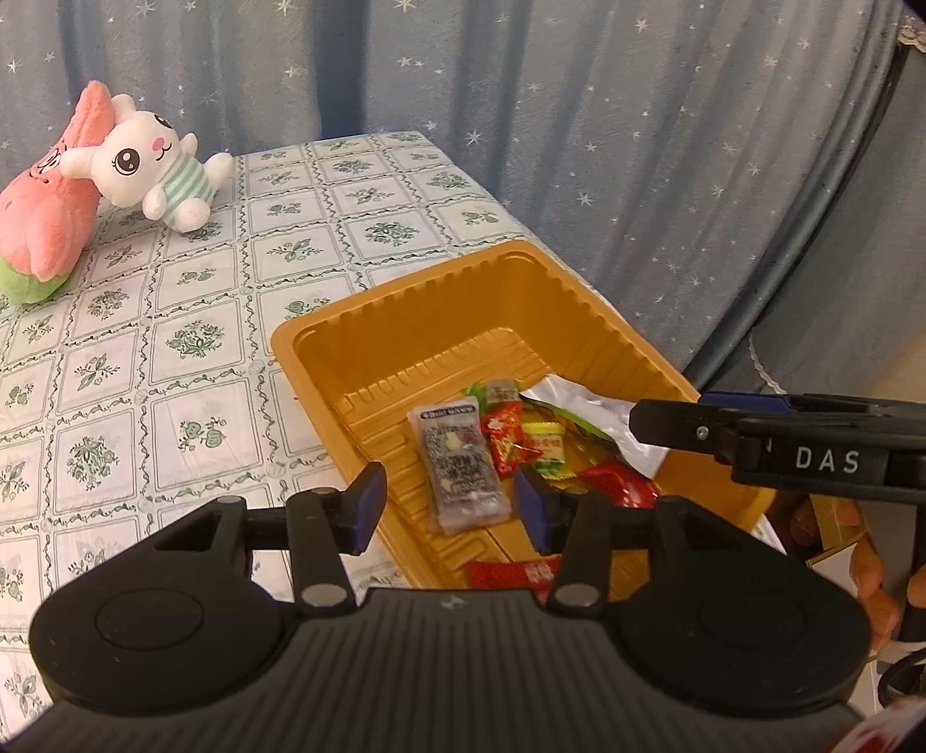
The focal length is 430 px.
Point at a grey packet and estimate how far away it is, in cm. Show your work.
Location: (460, 463)
Endpoints: (428, 473), (491, 456)
Span in the image = sqrt((491 - 428)**2 + (473 - 456)**2) = 65 px
Real span ~ 4.0 cm
Distance = focal length * real span / span in the image = 430 * 4.0 / 65 = 26.5 cm
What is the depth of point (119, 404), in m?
0.264
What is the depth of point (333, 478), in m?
0.260
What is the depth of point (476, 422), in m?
0.274
